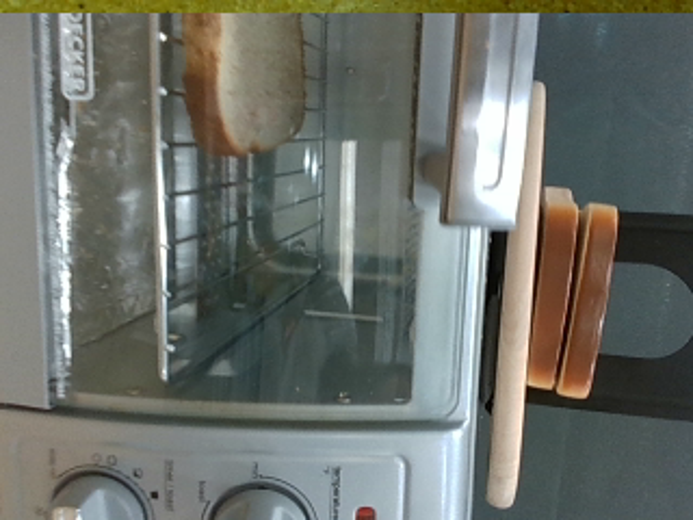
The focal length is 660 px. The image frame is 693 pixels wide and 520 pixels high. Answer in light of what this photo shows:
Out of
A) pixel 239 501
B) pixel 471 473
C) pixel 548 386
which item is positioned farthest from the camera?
pixel 548 386

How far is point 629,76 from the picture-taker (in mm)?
515

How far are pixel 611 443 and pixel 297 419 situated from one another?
0.388 metres

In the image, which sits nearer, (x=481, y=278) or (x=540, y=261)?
(x=481, y=278)

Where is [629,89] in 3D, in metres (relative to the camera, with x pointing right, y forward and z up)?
(0.210, 0.516, 0.129)

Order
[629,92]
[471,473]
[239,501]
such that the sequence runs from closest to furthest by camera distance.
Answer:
[239,501]
[471,473]
[629,92]

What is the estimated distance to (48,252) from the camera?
0.820 ft

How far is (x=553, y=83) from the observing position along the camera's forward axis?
529 millimetres

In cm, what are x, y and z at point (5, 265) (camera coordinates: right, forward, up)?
(-12.9, 24.5, -0.3)

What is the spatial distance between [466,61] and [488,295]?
12.1 cm

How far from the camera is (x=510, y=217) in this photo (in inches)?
7.34

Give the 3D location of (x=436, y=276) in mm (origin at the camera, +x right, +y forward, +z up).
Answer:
(29, 239, -7)

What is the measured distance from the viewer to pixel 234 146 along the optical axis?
10.17 inches

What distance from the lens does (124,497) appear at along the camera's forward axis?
245mm

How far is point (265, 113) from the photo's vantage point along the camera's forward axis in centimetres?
28.4

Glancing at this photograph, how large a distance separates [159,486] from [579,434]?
15.84 inches

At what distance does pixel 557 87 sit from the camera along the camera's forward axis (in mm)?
528

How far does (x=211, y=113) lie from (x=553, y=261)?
150 millimetres

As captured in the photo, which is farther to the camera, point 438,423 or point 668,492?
point 668,492

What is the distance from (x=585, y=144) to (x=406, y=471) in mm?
369

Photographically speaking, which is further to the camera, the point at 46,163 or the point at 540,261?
the point at 540,261

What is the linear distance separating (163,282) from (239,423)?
2.29 inches

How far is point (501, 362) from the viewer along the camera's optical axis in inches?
10.35
